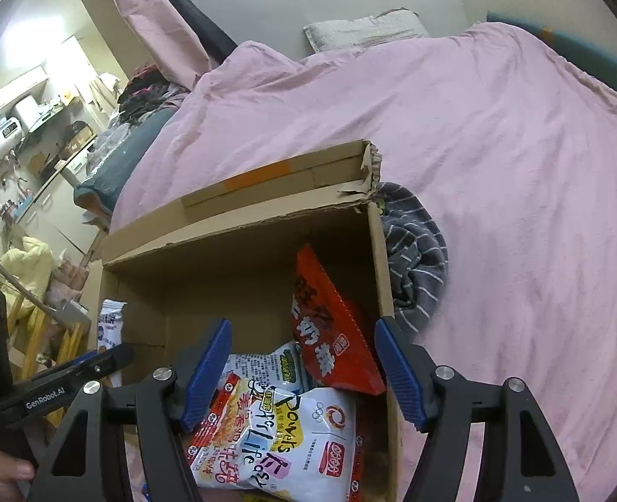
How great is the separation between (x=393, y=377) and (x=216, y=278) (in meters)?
0.232

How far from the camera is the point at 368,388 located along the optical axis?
130 mm

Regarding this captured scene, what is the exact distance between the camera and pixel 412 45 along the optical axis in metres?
0.624

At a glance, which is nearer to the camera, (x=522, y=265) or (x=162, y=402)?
(x=162, y=402)

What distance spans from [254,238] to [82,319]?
1.704m

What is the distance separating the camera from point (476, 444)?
5.49 inches

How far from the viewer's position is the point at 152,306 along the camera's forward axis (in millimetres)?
282

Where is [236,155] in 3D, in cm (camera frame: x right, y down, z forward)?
(-15.3, -20.5, 52.6)

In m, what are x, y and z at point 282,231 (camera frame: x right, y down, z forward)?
(-0.017, -0.013, 0.176)

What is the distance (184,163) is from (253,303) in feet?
1.413

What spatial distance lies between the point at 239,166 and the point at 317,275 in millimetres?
415

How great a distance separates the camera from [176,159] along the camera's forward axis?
521 mm

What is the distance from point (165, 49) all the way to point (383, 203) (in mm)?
1001

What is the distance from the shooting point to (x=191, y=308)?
28.7 centimetres

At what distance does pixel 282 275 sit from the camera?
0.258m

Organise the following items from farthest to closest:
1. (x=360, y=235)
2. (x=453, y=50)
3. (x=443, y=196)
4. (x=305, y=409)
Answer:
(x=453, y=50) > (x=443, y=196) > (x=360, y=235) > (x=305, y=409)

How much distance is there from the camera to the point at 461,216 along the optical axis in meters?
0.273

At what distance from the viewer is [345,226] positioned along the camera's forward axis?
17.1 cm

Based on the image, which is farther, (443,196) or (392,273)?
(443,196)

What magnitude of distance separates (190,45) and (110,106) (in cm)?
220.3

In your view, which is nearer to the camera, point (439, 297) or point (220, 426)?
point (220, 426)

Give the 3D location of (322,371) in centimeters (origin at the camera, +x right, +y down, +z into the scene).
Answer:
(1.0, 8.2, 16.8)

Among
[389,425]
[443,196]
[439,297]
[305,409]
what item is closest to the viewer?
[389,425]
